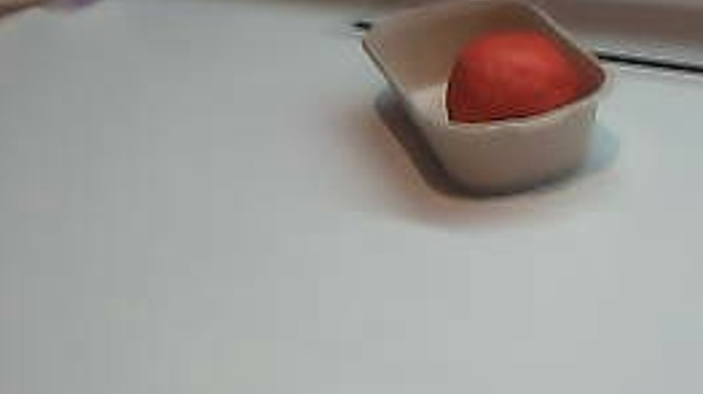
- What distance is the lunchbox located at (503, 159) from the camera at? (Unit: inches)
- Approximately 25.0 inches.
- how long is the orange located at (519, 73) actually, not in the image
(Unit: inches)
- Around 3.3 inches, longest side.
